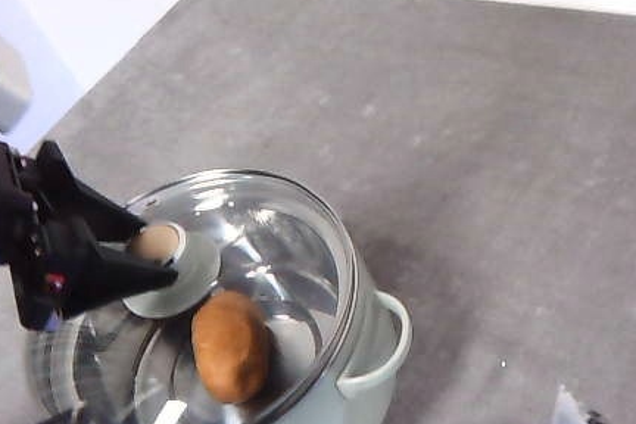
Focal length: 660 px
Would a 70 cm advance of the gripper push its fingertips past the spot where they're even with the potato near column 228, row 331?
Yes.
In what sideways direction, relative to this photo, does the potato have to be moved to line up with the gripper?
right
